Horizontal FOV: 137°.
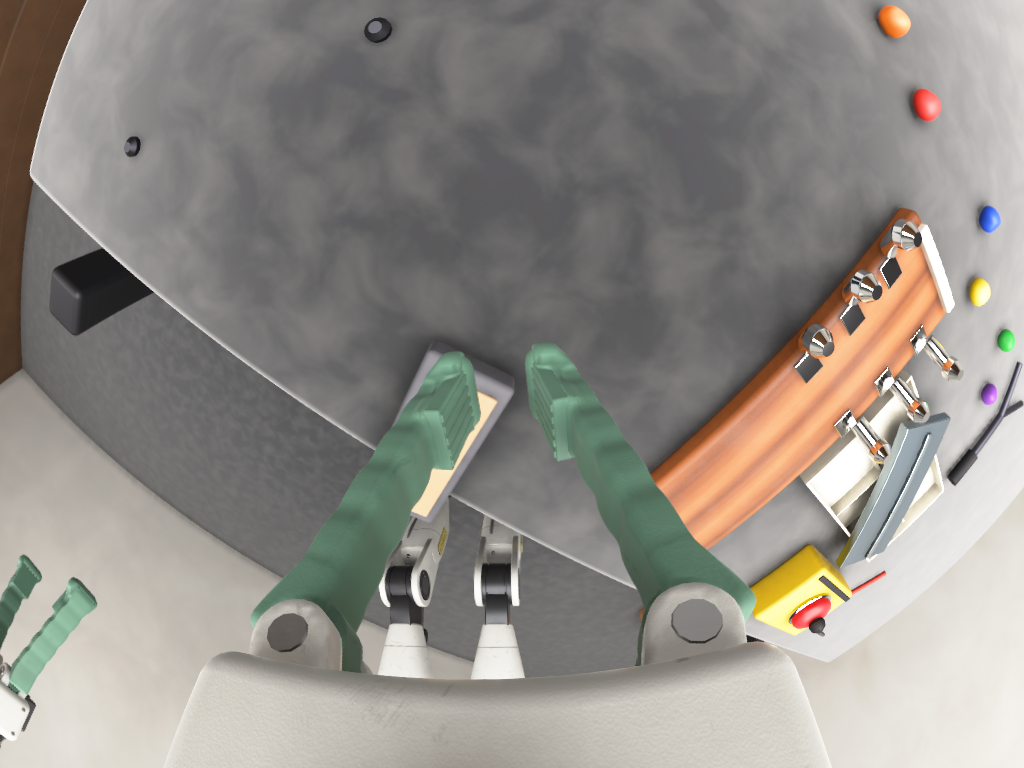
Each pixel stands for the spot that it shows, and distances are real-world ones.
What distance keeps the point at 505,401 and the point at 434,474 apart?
0.077 metres

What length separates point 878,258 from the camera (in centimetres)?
21.7

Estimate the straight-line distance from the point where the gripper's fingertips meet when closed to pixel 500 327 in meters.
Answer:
0.098

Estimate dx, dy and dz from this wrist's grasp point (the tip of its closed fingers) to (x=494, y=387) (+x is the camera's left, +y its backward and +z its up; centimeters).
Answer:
(0.7, -8.7, -0.2)

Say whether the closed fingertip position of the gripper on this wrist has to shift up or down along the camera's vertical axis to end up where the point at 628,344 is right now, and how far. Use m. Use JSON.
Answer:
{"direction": "up", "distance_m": 0.026}

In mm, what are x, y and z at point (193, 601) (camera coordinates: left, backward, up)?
(1325, -1276, -905)

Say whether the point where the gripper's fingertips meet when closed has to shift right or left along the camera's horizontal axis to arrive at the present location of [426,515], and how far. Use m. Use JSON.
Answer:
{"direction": "left", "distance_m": 0.062}

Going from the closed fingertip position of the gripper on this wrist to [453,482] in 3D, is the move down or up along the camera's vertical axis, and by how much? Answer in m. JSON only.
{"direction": "down", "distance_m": 0.071}

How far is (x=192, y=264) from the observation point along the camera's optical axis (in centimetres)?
24.2

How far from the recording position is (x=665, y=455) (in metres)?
0.317

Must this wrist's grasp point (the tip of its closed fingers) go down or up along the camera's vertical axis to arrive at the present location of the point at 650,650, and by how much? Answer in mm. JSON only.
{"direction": "down", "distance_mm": 44}

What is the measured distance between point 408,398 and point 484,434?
2.17 inches

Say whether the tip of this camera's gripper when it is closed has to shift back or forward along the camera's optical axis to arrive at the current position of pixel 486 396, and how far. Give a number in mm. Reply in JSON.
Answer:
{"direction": "forward", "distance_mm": 87}

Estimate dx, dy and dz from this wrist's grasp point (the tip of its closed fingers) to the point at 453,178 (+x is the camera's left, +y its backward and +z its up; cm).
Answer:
(2.9, -4.7, 11.7)

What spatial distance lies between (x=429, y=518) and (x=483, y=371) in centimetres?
13.4

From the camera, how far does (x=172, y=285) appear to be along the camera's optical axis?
24.8 cm

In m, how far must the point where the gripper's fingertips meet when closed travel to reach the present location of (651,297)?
0.134

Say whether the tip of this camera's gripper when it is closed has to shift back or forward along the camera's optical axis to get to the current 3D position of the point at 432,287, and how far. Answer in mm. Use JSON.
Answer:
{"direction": "forward", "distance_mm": 79}

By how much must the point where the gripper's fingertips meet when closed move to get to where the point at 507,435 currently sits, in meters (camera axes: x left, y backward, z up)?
(-0.001, -0.131, -0.037)

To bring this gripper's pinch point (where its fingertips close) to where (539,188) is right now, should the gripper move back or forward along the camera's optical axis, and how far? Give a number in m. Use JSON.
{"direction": "forward", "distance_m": 0.050}
